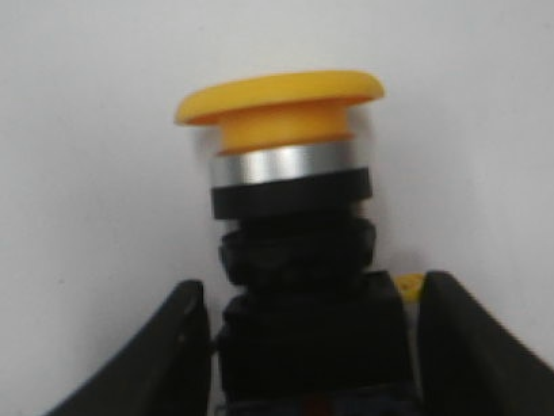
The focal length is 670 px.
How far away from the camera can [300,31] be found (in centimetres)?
14.1

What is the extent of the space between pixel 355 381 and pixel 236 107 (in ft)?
0.163

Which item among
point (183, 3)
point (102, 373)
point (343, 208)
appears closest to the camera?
point (102, 373)

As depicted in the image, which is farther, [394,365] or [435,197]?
[435,197]

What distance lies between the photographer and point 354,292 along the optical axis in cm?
11.7

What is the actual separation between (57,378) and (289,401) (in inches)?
2.27

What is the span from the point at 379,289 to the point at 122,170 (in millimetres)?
61

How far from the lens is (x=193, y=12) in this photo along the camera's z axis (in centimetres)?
14.0

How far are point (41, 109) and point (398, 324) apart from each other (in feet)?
0.277

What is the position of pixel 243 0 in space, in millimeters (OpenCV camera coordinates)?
(-7, -44, 140)

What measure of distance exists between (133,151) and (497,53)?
0.270 ft

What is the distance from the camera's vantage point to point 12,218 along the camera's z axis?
0.142 metres

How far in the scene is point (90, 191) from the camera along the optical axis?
14.3 cm

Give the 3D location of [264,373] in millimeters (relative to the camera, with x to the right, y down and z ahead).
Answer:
(-2, 27, 114)

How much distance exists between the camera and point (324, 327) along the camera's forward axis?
113mm

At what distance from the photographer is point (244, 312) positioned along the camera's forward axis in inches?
4.52

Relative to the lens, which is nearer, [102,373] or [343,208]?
[102,373]

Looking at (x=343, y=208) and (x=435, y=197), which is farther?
(x=435, y=197)

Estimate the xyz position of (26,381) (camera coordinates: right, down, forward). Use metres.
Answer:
(-0.052, 0.035, 0.146)

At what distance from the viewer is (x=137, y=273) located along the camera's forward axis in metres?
0.145

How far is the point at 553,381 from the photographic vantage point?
3.18 inches

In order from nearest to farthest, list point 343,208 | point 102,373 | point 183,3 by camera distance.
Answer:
point 102,373, point 343,208, point 183,3
